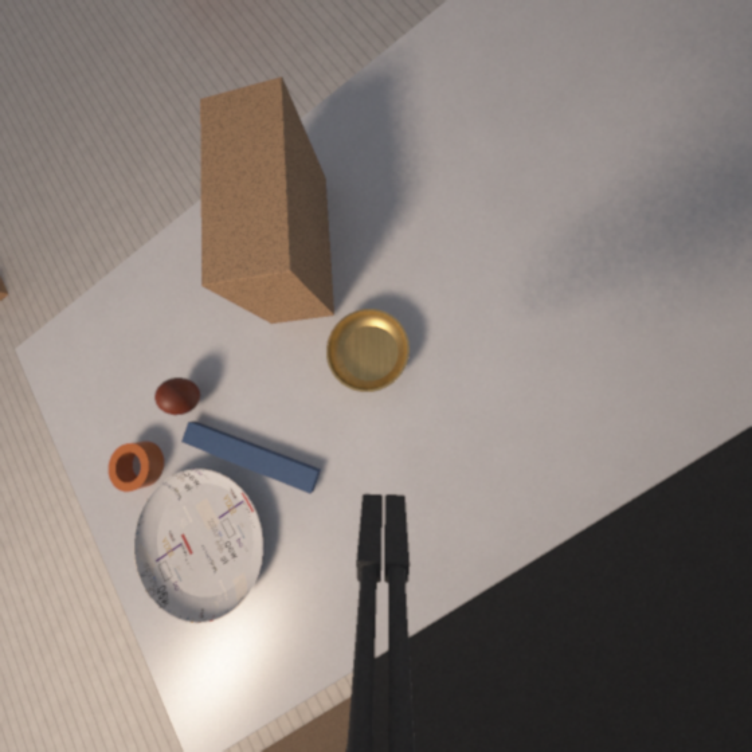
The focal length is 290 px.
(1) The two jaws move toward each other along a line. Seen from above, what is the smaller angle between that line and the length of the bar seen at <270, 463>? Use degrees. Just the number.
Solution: 17
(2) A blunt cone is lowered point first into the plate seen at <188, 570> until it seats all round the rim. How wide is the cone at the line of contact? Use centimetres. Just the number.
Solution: 14.3
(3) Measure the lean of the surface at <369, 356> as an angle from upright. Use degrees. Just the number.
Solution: 90
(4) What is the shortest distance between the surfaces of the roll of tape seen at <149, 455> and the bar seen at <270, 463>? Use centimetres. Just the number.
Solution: 3.4
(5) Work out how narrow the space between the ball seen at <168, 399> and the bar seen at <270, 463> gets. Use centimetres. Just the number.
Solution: 0.9
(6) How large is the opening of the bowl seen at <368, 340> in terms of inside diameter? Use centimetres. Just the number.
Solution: 7.6
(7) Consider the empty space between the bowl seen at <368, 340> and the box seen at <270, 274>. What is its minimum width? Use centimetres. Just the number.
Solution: 1.7
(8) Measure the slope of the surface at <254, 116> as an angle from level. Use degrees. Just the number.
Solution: 0
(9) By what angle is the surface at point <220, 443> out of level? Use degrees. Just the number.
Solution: 1
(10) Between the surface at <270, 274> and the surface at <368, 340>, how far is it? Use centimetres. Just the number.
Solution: 11.4
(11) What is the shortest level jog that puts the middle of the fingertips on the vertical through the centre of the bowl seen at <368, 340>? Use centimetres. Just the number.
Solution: 10.4
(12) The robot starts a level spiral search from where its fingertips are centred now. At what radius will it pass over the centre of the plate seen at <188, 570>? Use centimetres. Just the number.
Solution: 22.8
